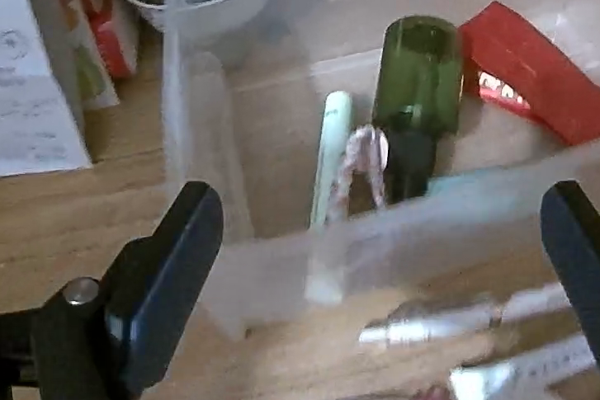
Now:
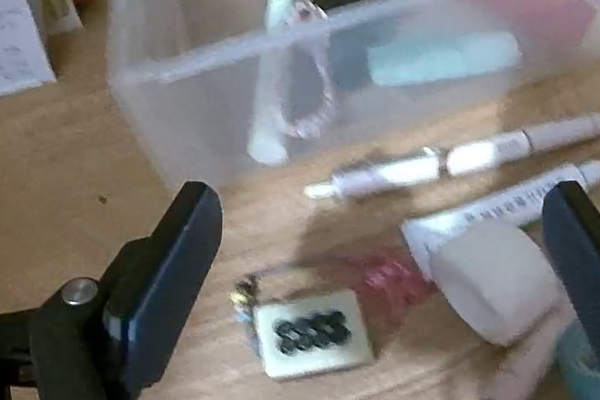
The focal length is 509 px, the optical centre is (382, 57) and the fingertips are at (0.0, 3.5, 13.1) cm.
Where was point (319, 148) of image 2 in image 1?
[373, 287]
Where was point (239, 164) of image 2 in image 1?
[293, 300]
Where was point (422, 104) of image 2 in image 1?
[478, 247]
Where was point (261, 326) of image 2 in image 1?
out of view
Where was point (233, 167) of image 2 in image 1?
[287, 302]
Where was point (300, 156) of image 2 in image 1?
[353, 294]
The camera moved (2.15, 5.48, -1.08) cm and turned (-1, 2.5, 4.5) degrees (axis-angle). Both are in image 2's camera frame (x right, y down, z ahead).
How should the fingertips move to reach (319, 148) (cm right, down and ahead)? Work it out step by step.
Same point in image 1: (373, 287)
Lens distortion: too large to triangulate
Estimated depth ≈ 20.6 cm
Right of the camera = (x − centre x) × depth ÷ focal length = (319 − 382) × 20.6 ÷ 509 = -2.5 cm
Down from the camera = (y − centre y) × depth ÷ focal length = (148 − 57) × 20.6 ÷ 509 = 3.7 cm
Offset = (right, down, depth) − fingertips = (-2.5, 3.7, 20.6) − (0.0, 3.5, 13.1) = (-2.5, 0.2, 7.5) cm
Is that point where the fingertips would close? no
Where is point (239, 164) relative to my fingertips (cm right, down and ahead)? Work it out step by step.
Same point in image 1: (293, 300)
Lens distortion: too large to triangulate
Estimated depth ≈ 18.9 cm
Right of the camera ≈ -5.5 cm
Down from the camera ≈ 4.1 cm
Offset = (right, down, depth) − fingertips = (-5.5, 4.1, 18.9) − (0.0, 3.5, 13.1) = (-5.5, 0.6, 5.8) cm
Is that point where the fingertips would close? no
